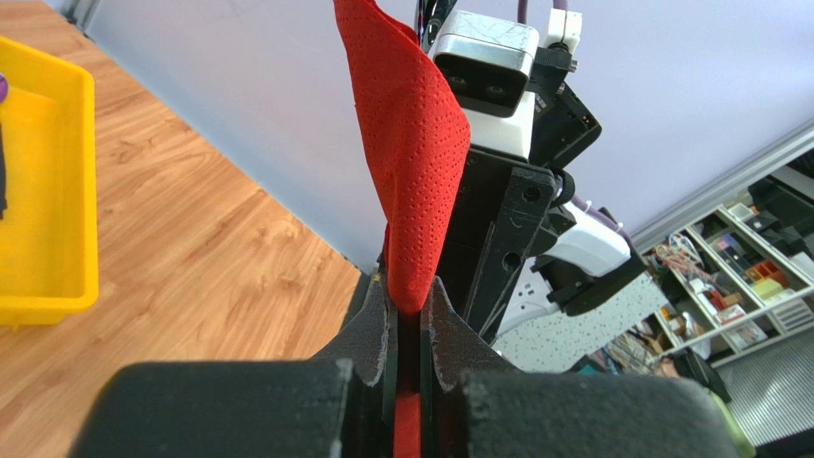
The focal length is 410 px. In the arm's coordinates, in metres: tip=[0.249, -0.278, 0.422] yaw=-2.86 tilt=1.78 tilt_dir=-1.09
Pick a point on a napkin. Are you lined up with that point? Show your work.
Napkin: pixel (416, 143)
Going straight down, the gripper lands: below the picture
Offset right in the picture ≈ -0.037 m
Offset up in the picture ≈ -0.010 m (measured parallel to the ground, though from here the point appears above the landing spot)
Picture right, in the arm's axes = (cos(yaw), sin(yaw)) = (cos(-2.86), sin(-2.86)) = (-0.961, -0.278)
Picture up, in the arm's axes = (-sin(yaw), cos(yaw)) = (0.278, -0.961)
Move = offset right * picture right + offset up * picture up = -0.037 * (-0.961, -0.278) + (-0.010) * (0.278, -0.961) = (0.033, 0.020) m
New position = tip + move = (0.249, -0.278) + (0.033, 0.020) = (0.282, -0.258) m
Distance to move = sqrt(0.033^2 + 0.020^2) = 0.039 m
Lined up (within 0.02 m)? 0.039 >= 0.02, so no
